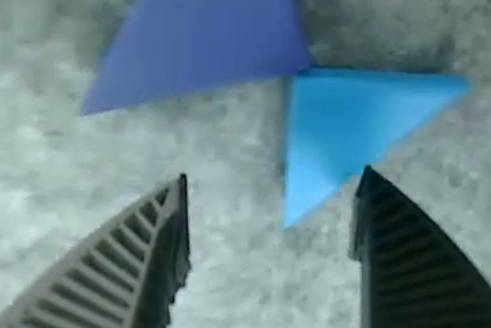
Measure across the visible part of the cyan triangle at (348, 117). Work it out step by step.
Actual size ≈ 2.4 cm
Endpoints: (312, 69), (380, 158)
Size in the image = √((380 - 312)² + (158 - 69)²) = 112 px
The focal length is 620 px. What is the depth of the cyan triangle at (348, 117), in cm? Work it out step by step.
Distance = focal length · actual size / size in the image = 620 · 2.4 / 112 = 13.3 cm
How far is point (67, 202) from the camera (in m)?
0.15
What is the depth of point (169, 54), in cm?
13.0
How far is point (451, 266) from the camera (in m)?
0.10
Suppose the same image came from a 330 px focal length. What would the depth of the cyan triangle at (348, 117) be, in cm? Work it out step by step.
Distance = focal length · actual size / size in the image = 330 · 2.4 / 112 = 7.1 cm
